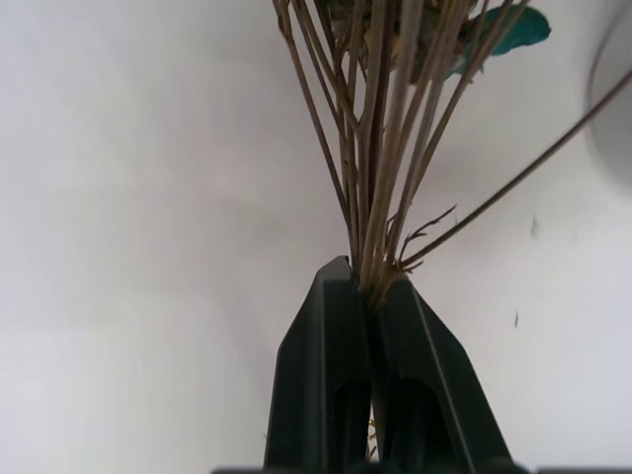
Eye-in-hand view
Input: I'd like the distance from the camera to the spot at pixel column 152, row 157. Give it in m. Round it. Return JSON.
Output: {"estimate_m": 0.14}
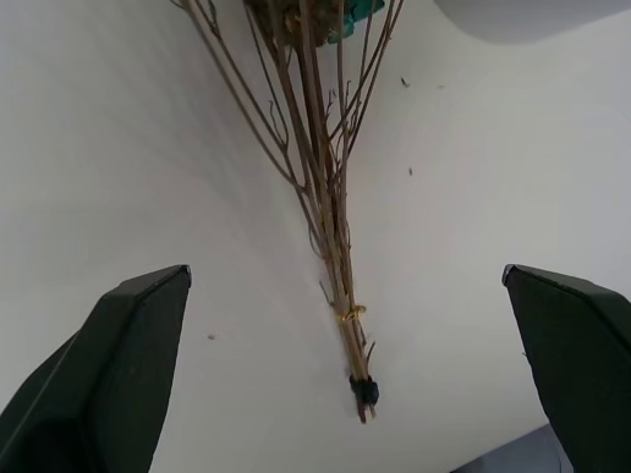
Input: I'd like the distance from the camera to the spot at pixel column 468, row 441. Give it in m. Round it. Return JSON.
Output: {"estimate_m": 0.22}
